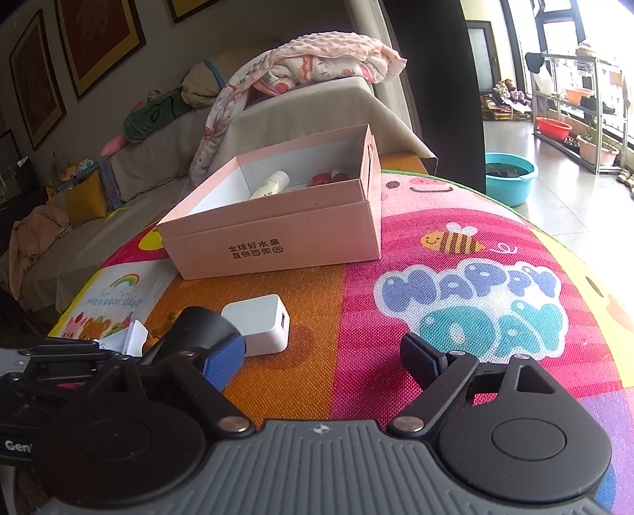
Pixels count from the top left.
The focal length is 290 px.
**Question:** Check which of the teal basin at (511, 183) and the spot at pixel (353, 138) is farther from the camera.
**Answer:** My answer is the teal basin at (511, 183).

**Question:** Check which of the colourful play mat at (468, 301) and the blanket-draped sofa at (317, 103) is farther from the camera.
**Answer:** My answer is the blanket-draped sofa.

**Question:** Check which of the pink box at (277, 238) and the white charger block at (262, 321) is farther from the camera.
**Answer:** My answer is the pink box.

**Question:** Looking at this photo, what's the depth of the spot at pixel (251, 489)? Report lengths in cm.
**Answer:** Maybe 4 cm.

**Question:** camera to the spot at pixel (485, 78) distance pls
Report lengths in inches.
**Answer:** I'd estimate 99 in.

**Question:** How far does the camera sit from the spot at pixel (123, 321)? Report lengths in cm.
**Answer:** About 26 cm.

